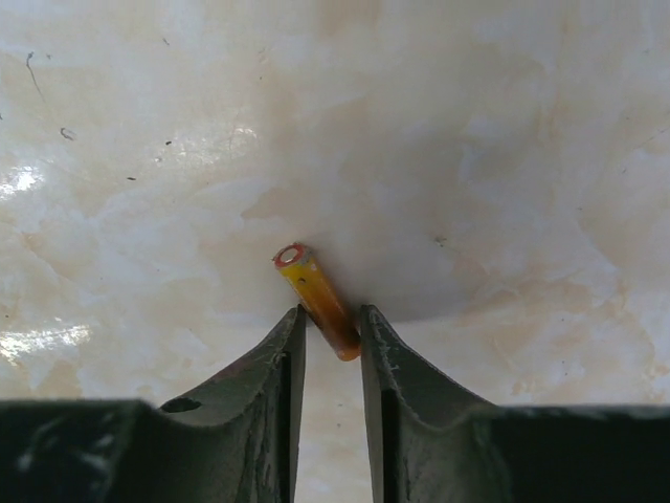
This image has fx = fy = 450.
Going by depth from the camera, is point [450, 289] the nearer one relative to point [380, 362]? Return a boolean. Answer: false
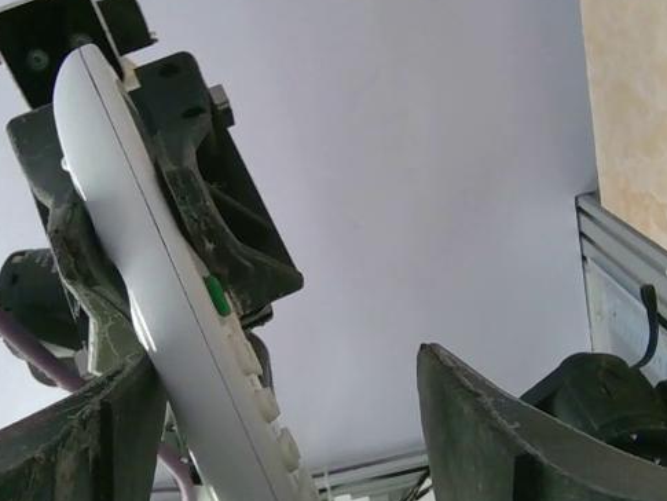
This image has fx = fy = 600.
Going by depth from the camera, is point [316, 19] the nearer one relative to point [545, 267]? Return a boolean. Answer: true
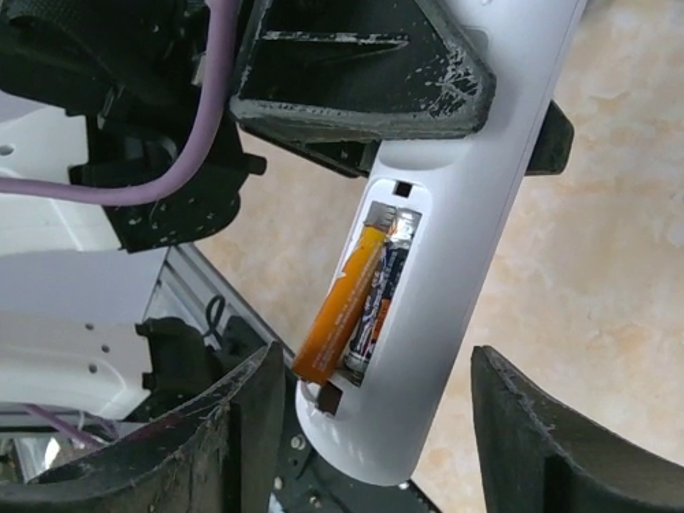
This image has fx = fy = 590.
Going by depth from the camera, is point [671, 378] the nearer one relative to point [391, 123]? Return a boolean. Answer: false
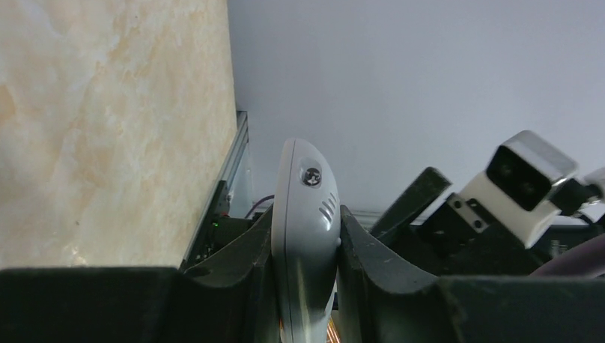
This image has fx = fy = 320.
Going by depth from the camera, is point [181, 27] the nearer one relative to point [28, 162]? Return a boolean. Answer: false
